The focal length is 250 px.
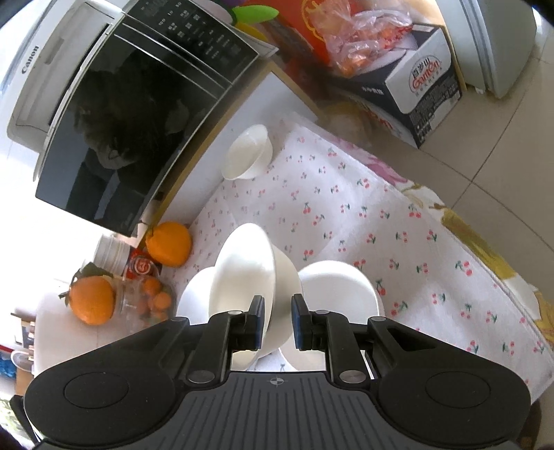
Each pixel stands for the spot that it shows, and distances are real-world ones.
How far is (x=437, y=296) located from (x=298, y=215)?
0.711 ft

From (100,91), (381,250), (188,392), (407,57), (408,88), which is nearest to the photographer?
(188,392)

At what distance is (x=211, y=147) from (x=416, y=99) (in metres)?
0.483

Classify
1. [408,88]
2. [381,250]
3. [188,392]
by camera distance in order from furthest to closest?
[408,88], [381,250], [188,392]

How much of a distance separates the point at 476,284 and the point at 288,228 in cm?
25.6

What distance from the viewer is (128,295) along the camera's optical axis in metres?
0.450

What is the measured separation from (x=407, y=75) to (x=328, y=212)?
400 millimetres

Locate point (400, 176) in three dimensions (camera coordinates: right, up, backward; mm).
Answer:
(149, 76, -284)

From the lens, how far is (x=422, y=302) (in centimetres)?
21.4

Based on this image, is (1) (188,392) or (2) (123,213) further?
(2) (123,213)

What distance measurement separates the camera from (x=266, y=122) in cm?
51.8

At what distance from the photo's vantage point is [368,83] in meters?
0.467

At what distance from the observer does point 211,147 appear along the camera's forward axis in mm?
506

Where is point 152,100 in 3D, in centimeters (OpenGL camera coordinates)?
(-21.8, 24.0, -36.6)

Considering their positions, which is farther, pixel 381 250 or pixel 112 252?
pixel 112 252

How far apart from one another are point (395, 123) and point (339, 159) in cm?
36.5

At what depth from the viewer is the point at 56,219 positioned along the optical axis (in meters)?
0.466

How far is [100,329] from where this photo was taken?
0.437m

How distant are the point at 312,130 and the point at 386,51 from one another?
31.7 cm

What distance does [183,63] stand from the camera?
0.338 metres

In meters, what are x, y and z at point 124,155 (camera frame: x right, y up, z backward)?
(-0.280, 0.153, -0.399)

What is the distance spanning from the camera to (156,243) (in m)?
0.481

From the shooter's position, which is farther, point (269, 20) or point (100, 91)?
point (269, 20)
